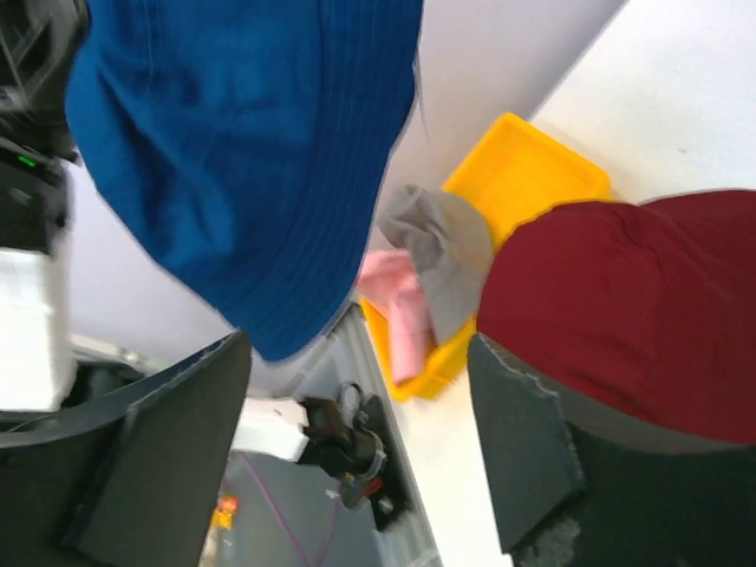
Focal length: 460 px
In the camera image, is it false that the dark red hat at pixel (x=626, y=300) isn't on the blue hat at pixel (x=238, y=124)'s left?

No

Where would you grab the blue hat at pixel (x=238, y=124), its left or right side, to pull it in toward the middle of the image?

Right

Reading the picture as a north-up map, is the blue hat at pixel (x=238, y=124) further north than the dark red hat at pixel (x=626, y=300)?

Yes

